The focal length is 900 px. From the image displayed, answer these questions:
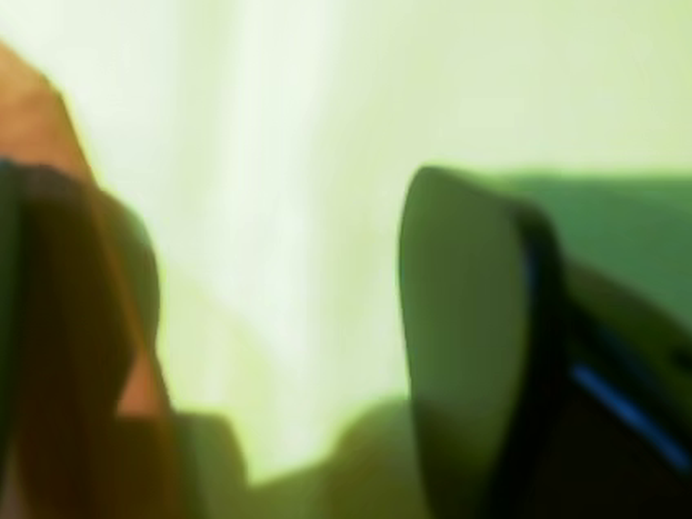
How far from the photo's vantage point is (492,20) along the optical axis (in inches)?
4.95

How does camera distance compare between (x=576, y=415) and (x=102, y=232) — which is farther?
(x=102, y=232)

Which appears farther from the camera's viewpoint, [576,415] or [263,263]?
[263,263]

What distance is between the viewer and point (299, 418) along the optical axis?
12.3cm

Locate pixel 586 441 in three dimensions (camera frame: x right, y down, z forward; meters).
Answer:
(0.020, 0.016, 0.082)

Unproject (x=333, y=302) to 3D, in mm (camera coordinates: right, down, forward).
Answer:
(-2, 6, 123)

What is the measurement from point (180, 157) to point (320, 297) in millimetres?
27

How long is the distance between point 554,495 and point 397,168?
0.171ft

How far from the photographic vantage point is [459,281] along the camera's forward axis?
95 millimetres

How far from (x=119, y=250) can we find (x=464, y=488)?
0.184 ft

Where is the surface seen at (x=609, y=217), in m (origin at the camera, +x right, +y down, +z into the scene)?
(0.034, -0.006, 0.128)

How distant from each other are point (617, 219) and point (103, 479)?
78 millimetres

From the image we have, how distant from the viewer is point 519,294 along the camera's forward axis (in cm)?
8.3

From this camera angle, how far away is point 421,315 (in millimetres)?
104

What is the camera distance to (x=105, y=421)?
0.391 feet

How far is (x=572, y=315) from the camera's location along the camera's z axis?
85mm

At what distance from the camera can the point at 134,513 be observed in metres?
0.120

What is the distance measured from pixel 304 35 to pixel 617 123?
4.4 centimetres

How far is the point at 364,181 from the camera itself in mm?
124
